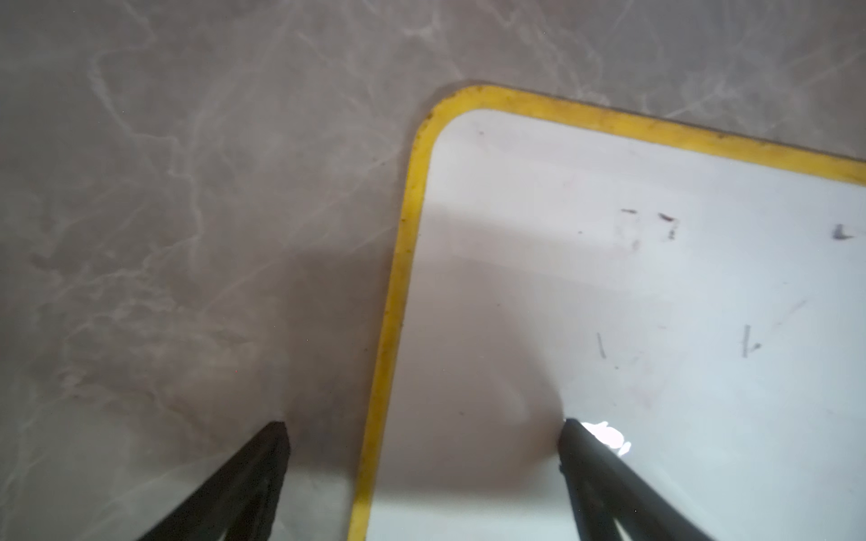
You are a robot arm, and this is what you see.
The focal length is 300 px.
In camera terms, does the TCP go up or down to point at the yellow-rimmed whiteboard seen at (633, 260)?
up

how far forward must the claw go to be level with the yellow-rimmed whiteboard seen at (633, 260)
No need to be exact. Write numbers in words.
two centimetres

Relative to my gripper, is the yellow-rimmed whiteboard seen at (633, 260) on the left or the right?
right

